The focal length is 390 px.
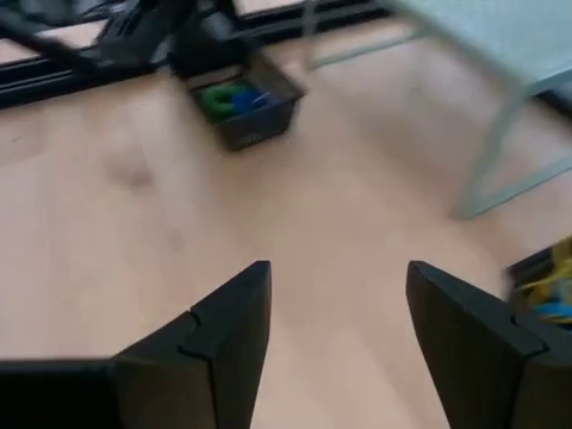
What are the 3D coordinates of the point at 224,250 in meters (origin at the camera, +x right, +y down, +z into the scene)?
(-0.055, 0.033, 0.353)

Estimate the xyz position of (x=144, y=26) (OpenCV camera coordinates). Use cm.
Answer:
(-10.7, -14.3, 29.8)

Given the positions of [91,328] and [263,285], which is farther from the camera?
[91,328]

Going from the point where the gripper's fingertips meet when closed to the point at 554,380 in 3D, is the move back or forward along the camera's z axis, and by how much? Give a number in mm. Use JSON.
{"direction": "back", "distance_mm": 57}

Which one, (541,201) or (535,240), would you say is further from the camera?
(541,201)

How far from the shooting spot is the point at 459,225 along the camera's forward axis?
1.198 ft

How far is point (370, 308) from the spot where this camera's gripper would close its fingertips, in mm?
220

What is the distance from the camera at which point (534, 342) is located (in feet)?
0.197

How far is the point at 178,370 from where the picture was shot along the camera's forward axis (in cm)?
4.7

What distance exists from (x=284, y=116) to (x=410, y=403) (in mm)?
303

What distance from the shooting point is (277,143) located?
0.444 m

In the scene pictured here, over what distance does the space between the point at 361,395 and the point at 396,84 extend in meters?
0.406

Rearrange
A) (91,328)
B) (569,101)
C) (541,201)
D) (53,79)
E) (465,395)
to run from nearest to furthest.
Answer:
(465,395) < (91,328) < (541,201) < (569,101) < (53,79)

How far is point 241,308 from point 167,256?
291 mm

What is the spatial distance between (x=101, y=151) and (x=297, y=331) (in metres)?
0.300

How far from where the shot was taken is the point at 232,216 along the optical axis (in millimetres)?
378

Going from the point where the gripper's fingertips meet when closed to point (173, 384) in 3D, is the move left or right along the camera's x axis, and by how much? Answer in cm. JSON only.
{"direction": "left", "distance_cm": 3.0}

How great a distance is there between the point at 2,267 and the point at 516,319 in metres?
0.401

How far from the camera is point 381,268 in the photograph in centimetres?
33.7

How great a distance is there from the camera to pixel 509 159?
0.422 m

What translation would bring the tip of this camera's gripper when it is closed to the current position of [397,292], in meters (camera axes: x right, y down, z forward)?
(0.077, 0.048, 0.213)

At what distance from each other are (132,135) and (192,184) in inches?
4.46

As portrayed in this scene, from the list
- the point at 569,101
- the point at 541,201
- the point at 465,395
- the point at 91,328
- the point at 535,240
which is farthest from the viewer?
the point at 569,101

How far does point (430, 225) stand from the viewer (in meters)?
0.366

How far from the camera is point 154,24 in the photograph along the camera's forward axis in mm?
302

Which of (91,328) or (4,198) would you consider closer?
(91,328)

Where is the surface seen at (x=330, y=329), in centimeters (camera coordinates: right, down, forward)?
(3.5, 9.0, 30.3)
